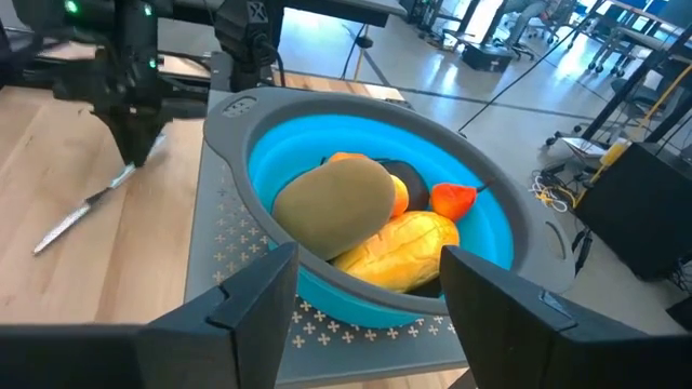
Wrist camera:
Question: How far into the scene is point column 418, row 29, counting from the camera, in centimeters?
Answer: Roughly 466.5 cm.

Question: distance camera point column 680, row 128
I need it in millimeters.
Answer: Around 2451 mm.

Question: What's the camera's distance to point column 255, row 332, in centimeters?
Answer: Maybe 7.0 cm.

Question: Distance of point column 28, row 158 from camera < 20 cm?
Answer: No

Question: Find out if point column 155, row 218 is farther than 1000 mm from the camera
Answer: No

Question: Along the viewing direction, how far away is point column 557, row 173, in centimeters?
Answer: Somewhere near 265.6 cm.

